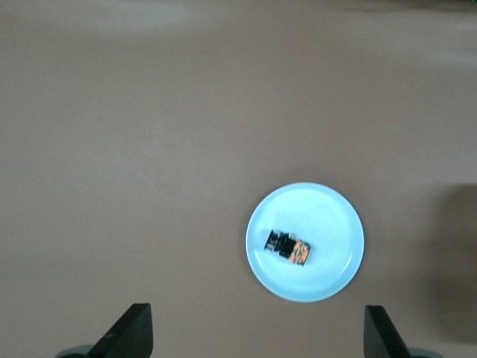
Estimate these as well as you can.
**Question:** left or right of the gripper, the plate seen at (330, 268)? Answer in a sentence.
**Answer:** Compared with the jaws, the plate seen at (330, 268) is off to the right.

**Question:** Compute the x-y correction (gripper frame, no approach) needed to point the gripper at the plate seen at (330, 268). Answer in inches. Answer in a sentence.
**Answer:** Aligning the claw with the plate seen at (330, 268) in the end effector's frame takes 3.5 in right and 4.0 in down.

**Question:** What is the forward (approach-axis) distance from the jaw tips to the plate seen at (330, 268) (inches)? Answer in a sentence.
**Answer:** Only counting the approach direction, the plate seen at (330, 268) is forward of the fingertip plane by 16.0 in.

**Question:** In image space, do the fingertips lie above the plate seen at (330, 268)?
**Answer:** No.

